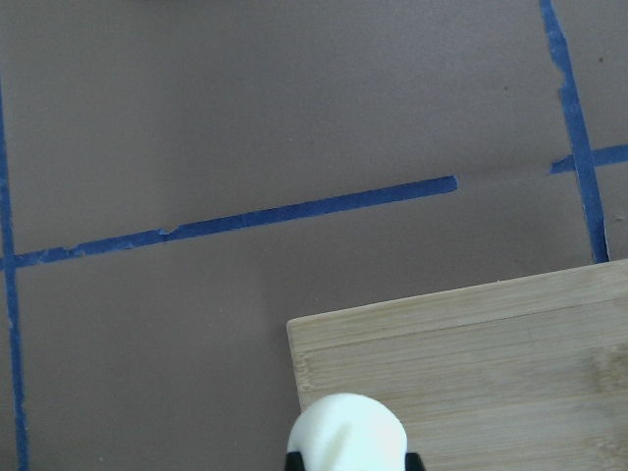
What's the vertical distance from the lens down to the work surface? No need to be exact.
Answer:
0.29 metres
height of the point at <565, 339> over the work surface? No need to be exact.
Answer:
0.02 metres
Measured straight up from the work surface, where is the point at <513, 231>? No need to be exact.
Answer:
0.00 metres
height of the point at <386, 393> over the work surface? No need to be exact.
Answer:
0.02 metres
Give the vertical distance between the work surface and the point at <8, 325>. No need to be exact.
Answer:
0.00 metres
